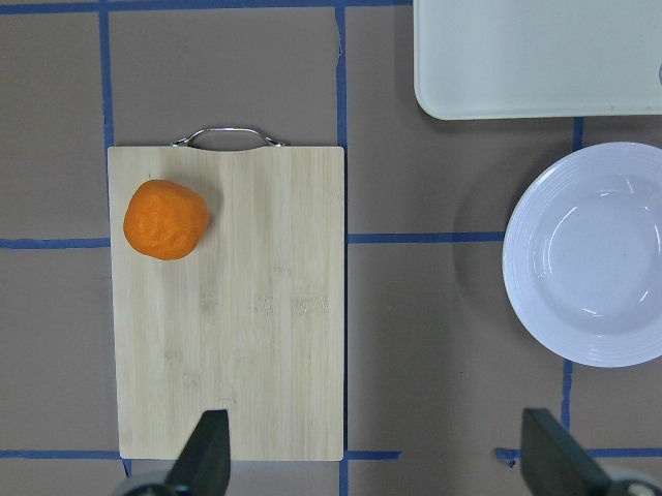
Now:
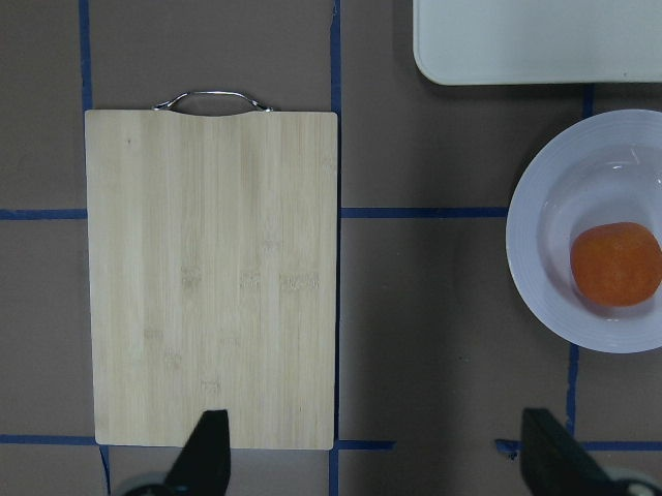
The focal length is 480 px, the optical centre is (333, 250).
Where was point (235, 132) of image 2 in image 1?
[248, 166]
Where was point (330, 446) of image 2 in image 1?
[340, 457]
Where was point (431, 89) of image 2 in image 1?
[432, 123]
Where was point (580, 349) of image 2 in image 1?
[573, 364]
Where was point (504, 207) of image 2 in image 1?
[501, 231]
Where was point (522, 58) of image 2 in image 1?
[516, 94]
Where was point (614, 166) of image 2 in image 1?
[603, 194]
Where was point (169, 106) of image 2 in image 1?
[186, 142]
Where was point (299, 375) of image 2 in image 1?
[310, 391]
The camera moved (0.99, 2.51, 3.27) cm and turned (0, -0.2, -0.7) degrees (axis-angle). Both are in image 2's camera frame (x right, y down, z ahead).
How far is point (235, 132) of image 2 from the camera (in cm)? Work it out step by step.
In image 1: (248, 166)
Lens distortion: small
Without the rotation = (248, 166) rotated by (0, 0.2, 0.7) degrees = (251, 165)
Parallax in y = 165 - 132 = 33 px
Pixels from centre = 165 - 250 = -85 px
Depth = (focal length * move down - pixels from centre * move ahead) / parallax = (480 * 2.51 - (-85) * 3.27) / 33 = (1204.8 - (-277.95)) / 33 = 1482.75 / 33 = 44.9 cm
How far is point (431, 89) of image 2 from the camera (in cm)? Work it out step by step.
In image 1: (432, 123)
Lens distortion: small
Without the rotation = (432, 123) rotated by (0, 0.2, 0.7) degrees = (435, 124)
Parallax in y = 124 - 89 = 35 px
Pixels from centre = 124 - 250 = -126 px
Depth = (focal length * move down - pixels from centre * move ahead) / parallax = (480 * 2.51 - (-126) * 3.27) / 35 = (1204.8 - (-412.02)) / 35 = 1616.82 / 35 = 46.2 cm
